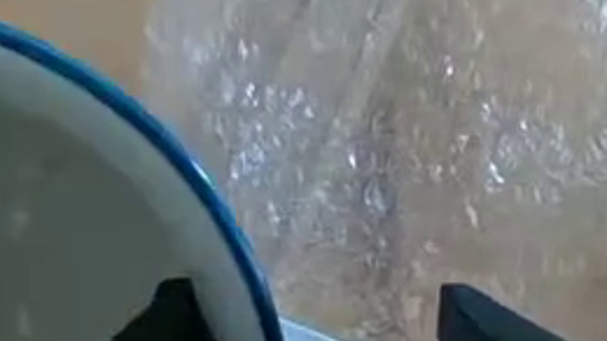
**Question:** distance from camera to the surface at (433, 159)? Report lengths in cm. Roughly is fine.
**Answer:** 16 centimetres

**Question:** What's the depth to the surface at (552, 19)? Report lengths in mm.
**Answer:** 165 millimetres

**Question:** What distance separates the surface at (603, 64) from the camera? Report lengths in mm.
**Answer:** 167 millimetres

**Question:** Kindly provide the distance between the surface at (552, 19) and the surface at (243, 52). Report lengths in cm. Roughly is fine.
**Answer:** 7 centimetres

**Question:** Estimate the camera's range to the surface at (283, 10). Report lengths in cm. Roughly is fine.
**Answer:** 15 centimetres

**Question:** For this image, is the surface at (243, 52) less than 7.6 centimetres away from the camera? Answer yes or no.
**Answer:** no

